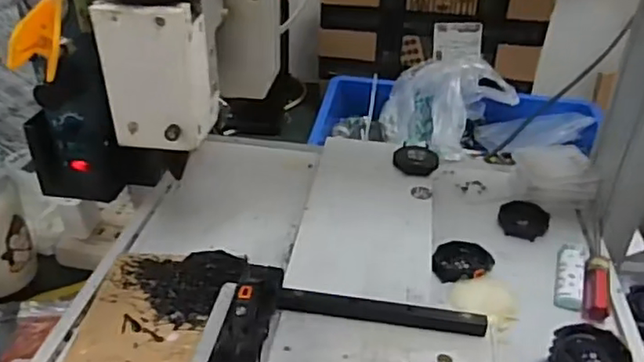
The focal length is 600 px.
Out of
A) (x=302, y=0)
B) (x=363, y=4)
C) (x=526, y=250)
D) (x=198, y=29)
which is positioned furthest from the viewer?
(x=302, y=0)

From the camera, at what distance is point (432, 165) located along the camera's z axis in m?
0.64

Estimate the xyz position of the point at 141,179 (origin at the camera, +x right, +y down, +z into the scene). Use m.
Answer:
(-0.188, -0.002, 0.623)

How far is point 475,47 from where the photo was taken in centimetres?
95.9

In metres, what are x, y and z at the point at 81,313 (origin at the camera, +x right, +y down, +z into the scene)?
(-0.191, 0.106, 0.476)

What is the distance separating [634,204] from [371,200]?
24.6 cm

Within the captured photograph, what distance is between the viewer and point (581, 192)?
2.054ft

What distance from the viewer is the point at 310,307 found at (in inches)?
16.84

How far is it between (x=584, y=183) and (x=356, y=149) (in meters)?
0.24

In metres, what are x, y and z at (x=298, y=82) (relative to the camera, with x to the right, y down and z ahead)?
(-0.046, -0.194, 1.179)

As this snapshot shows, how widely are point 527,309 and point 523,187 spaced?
16.4 centimetres

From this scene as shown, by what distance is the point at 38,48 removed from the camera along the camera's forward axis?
1.477 ft

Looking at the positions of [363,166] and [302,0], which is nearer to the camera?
[363,166]

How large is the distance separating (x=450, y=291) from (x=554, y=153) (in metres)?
0.21

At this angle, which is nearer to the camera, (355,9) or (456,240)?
(456,240)

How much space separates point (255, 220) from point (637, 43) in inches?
15.51

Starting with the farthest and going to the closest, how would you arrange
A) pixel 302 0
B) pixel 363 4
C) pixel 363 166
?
pixel 302 0 → pixel 363 4 → pixel 363 166

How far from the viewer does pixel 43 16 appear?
1.422 feet

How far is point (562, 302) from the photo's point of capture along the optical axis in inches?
19.72

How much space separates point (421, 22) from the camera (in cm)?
95.8

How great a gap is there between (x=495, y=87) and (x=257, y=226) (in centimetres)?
55.5

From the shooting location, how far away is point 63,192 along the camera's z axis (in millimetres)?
625

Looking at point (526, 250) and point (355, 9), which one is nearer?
point (526, 250)
